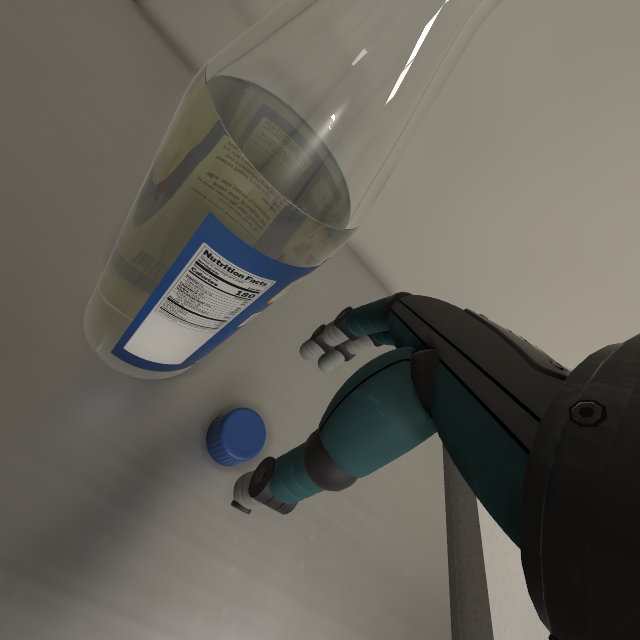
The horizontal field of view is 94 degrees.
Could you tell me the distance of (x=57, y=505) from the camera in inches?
4.79

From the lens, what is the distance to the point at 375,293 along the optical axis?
41.7 cm

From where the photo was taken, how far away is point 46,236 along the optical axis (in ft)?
0.531

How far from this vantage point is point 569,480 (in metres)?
0.037

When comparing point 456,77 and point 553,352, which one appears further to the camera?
point 553,352

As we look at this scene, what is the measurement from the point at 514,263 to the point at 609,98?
17.2cm

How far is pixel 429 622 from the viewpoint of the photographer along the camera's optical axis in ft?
0.751

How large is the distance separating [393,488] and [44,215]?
0.323 m

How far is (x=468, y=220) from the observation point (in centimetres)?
36.5

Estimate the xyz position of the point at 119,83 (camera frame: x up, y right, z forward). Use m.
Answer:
(0.201, -0.171, 0.250)

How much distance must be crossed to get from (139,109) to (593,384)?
0.345 metres

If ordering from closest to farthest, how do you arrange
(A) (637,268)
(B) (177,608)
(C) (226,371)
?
1. (B) (177,608)
2. (C) (226,371)
3. (A) (637,268)

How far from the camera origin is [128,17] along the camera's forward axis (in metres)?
0.299

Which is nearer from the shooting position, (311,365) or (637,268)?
(311,365)

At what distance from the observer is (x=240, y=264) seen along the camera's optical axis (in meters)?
0.090

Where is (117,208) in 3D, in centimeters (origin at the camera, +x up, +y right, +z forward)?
(7.5, -13.7, 19.9)

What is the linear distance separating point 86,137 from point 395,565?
0.390 metres

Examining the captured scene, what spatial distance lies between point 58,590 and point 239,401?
10.9cm

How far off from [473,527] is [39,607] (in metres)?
0.369

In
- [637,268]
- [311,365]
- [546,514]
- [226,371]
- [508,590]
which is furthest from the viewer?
[637,268]

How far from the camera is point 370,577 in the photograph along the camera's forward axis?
0.210 meters

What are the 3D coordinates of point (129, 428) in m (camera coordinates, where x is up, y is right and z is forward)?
(-0.055, -0.097, 0.150)
